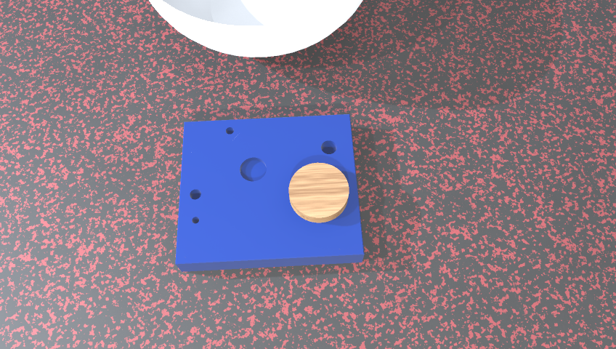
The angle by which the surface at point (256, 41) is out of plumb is 9°.
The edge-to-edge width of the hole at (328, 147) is 1 cm.
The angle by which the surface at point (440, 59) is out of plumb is 90°.
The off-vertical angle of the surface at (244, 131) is 90°.
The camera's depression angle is 64°.
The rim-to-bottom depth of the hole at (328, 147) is 1 cm.
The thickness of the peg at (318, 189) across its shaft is 4 cm.
